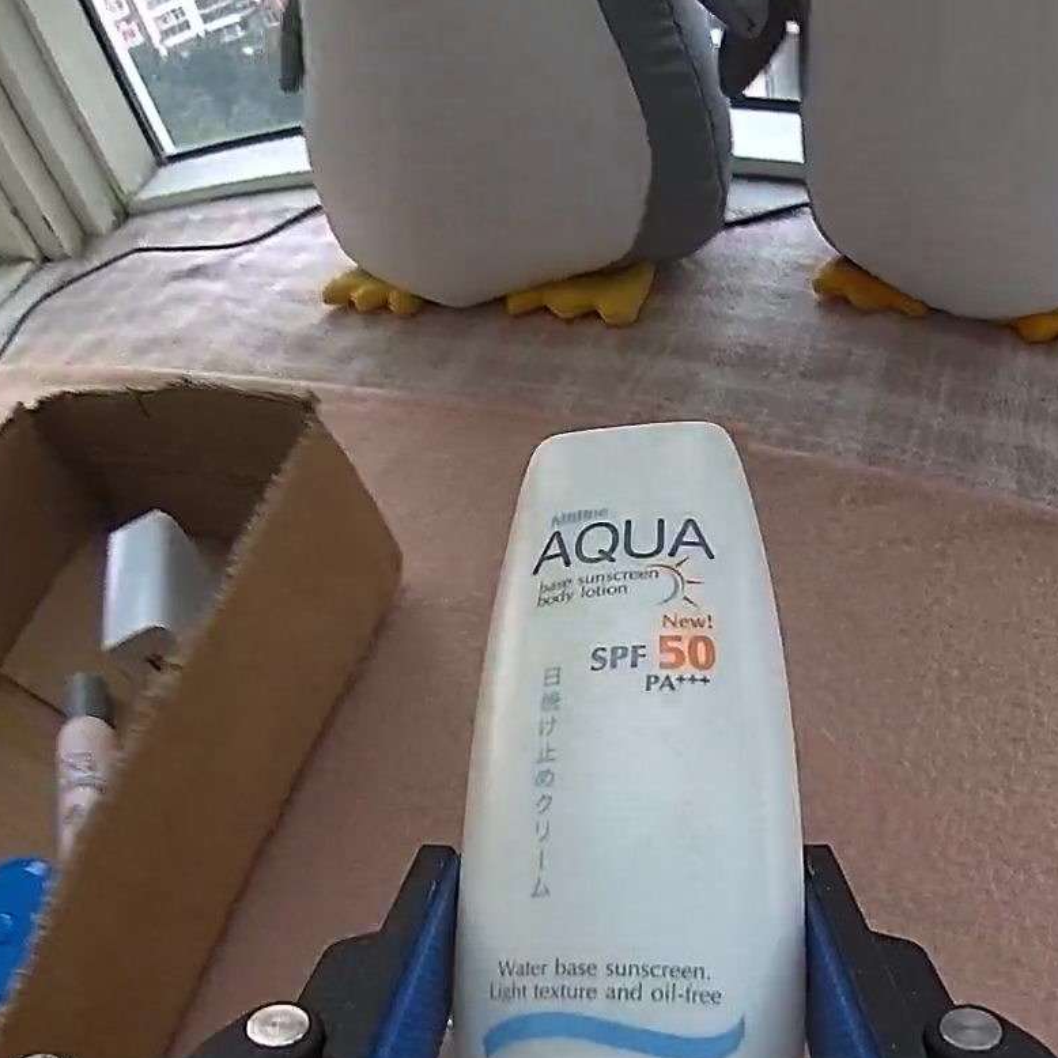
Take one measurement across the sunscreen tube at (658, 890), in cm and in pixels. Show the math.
Real size ≈ 4.3 cm
Opposite edges: (461, 886), (804, 894)
Apparent size = √((804 - 461)² + (894 - 886)²) = 343 px
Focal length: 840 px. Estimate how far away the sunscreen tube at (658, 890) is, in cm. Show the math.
Depth = focal length × real size / apparent size = 840 × 4.3 / 343 = 10.5 cm
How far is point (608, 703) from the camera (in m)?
0.107
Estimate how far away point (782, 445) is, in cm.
25.0
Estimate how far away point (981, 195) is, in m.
0.220
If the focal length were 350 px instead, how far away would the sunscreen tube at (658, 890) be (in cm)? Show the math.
Depth = focal length × real size / apparent size = 350 × 4.3 / 343 = 4.4 cm
